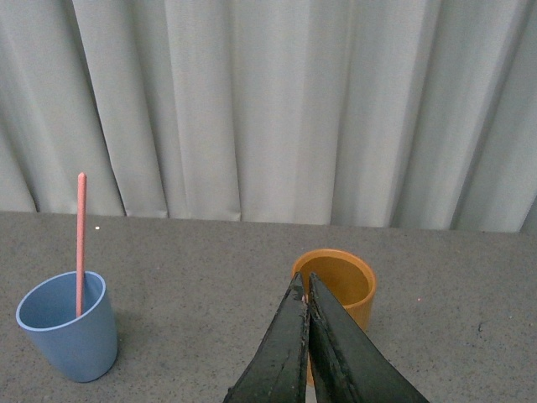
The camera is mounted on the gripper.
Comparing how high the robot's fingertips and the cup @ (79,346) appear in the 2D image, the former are higher.
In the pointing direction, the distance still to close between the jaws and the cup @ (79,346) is 13 centimeters.
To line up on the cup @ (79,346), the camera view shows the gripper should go down.
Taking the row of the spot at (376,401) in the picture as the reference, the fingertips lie above it.
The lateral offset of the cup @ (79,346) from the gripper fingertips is 19 centimeters left.
